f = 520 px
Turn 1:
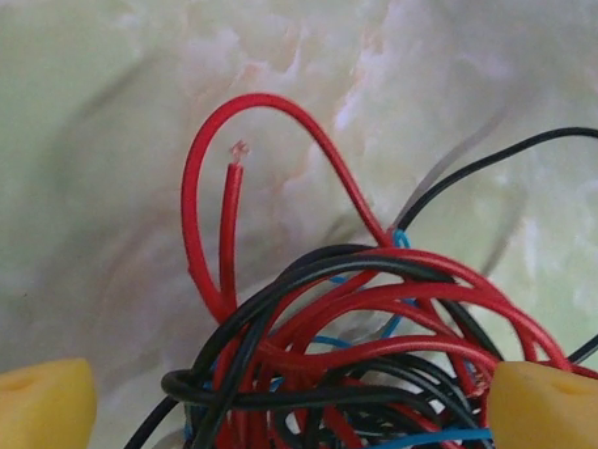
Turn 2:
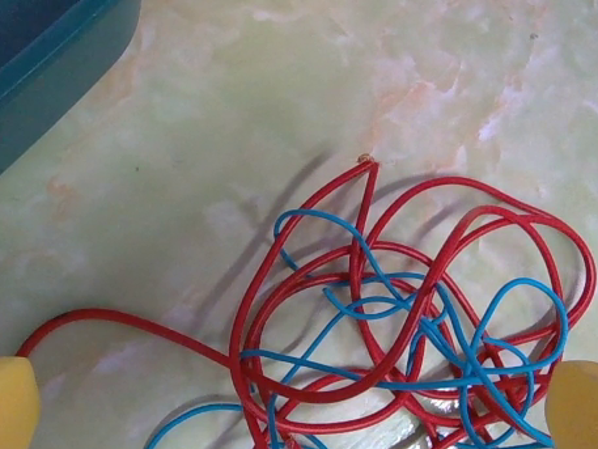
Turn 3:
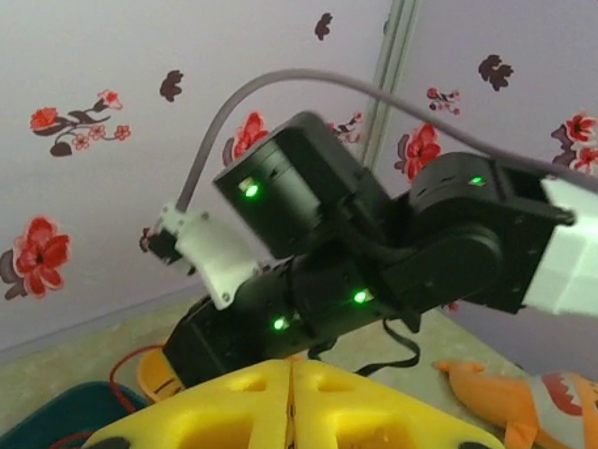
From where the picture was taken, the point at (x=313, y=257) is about 296 mm away.
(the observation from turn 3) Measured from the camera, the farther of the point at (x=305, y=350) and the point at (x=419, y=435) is the point at (x=305, y=350).
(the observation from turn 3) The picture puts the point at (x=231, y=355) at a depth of 328 mm.
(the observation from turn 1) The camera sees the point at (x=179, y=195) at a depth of 149 mm.
